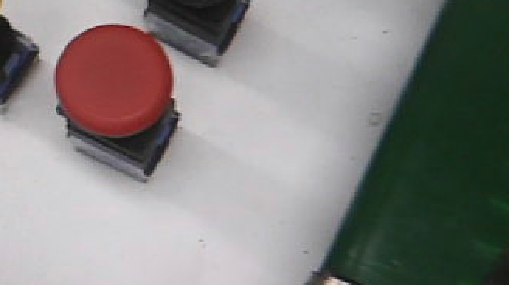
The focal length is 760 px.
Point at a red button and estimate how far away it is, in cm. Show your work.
Pixel: (115, 70)
Edge pixels: (55, 81), (173, 81)
Size in pixels = 173 − 55 = 118 px
True size ≈ 3.8 cm
Distance = focal length × true size ÷ size in pixels = 760 × 3.8 ÷ 118 = 24.5 cm
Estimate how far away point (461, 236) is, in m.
0.242
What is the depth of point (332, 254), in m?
0.243
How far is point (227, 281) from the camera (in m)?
0.301
